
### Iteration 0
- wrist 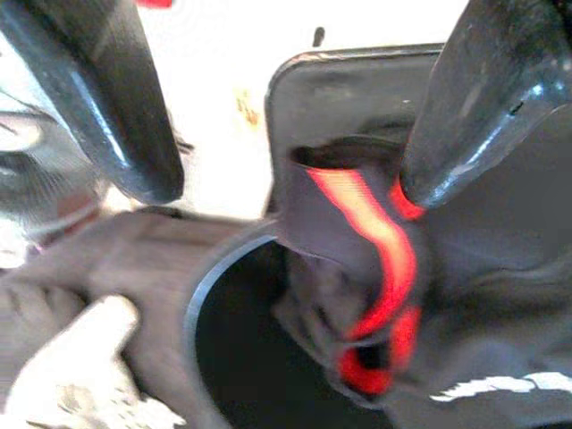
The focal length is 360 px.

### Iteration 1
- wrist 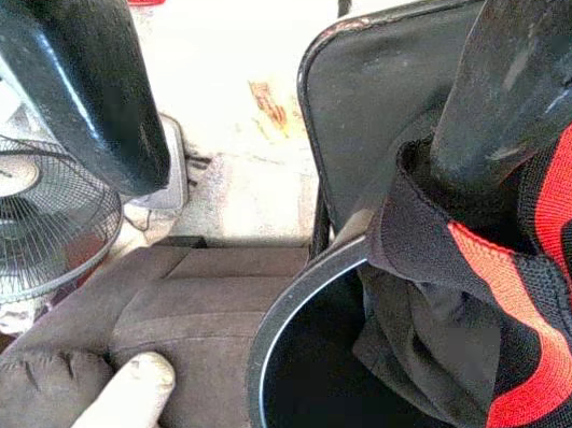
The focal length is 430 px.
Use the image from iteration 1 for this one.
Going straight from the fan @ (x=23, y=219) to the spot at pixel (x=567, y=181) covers 73.2 centimetres.
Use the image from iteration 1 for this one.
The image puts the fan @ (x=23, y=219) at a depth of 65.7 centimetres.
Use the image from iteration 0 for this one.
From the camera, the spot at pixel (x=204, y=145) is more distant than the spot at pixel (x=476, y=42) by 85.9 centimetres.
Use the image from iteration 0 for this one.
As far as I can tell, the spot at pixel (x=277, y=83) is 41.6 centimetres from the camera.
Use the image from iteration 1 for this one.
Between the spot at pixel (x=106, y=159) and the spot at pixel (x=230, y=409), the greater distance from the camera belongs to the spot at pixel (x=230, y=409).
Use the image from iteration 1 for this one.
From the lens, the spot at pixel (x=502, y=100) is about 6.4 centimetres away.
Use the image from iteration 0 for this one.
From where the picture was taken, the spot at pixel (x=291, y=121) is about 43.3 centimetres away.
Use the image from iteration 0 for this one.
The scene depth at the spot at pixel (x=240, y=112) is 85.3 centimetres.
